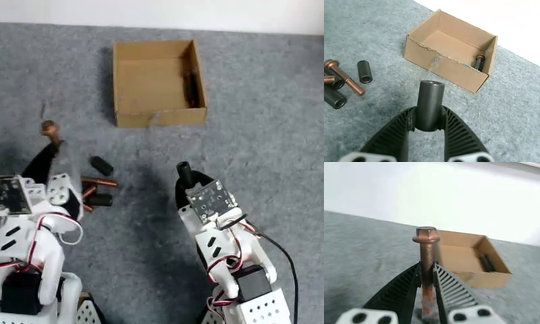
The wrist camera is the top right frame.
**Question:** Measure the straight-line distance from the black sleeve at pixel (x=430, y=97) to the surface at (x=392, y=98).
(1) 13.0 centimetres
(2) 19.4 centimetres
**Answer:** 1

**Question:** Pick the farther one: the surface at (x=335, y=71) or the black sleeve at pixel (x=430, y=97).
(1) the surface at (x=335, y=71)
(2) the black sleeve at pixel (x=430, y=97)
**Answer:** 1

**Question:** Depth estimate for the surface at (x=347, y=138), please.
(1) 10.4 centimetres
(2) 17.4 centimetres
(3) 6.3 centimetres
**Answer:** 2

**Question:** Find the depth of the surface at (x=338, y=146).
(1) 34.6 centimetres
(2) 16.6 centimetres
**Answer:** 2

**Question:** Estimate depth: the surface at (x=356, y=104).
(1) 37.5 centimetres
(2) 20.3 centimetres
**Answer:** 2

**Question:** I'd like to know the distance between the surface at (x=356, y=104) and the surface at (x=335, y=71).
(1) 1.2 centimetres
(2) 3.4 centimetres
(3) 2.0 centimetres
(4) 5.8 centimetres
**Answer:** 4

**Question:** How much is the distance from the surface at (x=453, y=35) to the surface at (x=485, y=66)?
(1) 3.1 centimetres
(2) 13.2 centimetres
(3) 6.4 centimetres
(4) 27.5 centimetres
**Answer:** 2

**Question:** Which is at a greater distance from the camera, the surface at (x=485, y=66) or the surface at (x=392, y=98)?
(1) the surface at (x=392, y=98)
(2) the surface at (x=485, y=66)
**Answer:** 2

